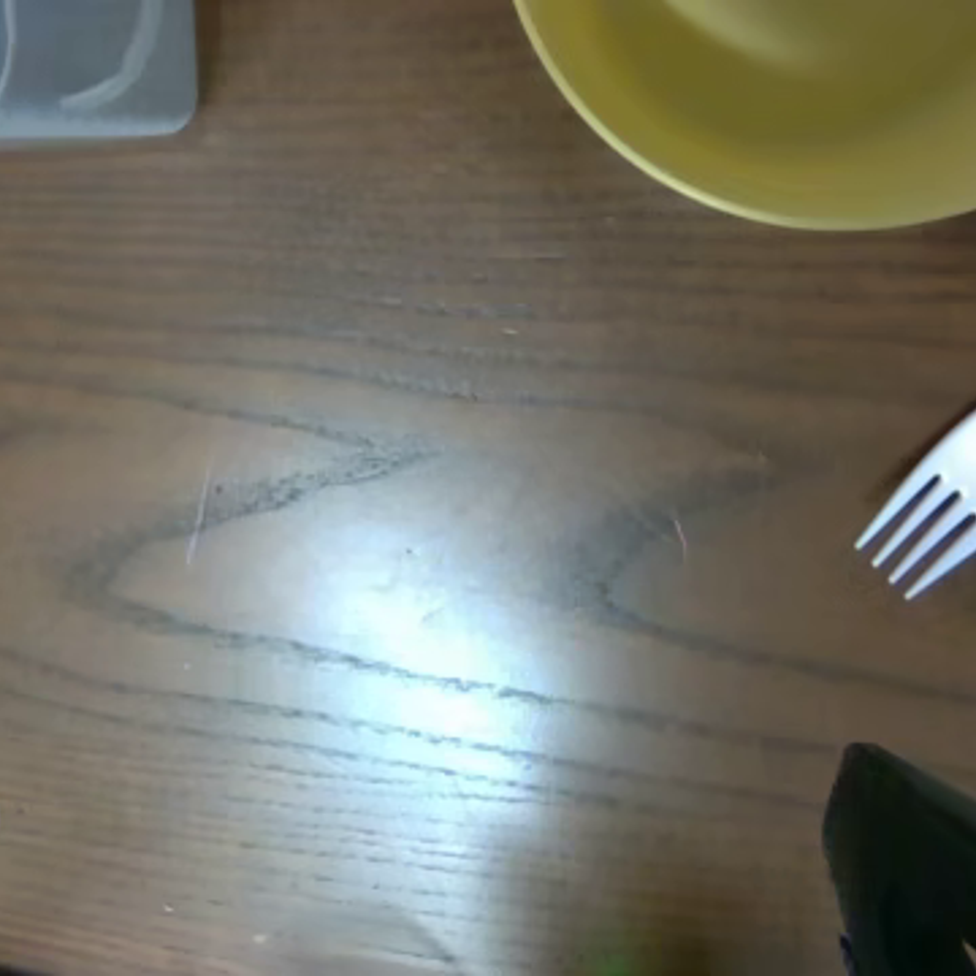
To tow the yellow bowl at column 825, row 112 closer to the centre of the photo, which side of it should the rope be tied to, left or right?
Left
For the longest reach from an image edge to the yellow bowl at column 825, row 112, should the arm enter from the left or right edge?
Left
